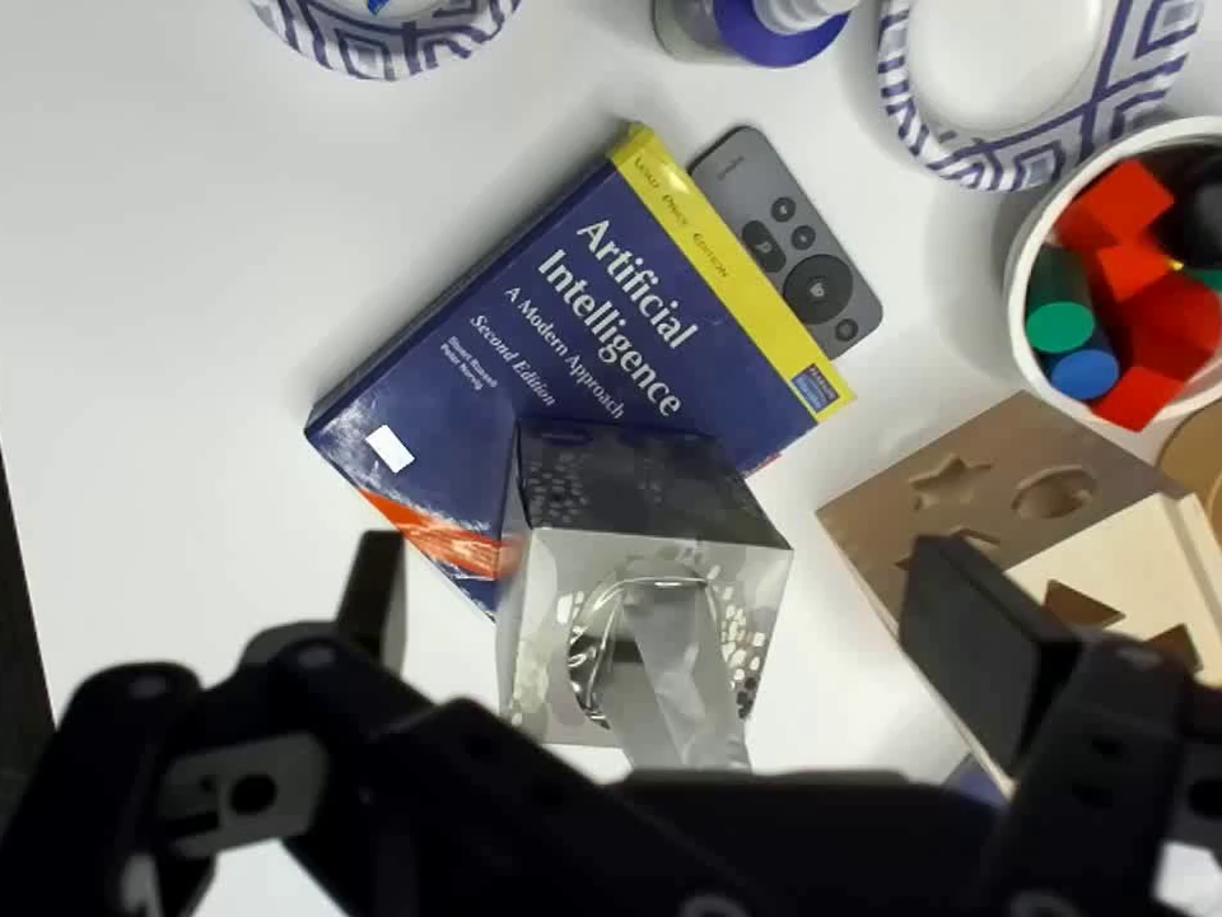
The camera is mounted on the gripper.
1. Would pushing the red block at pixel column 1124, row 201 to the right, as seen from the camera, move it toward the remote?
no
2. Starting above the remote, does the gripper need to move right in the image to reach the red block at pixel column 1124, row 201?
yes
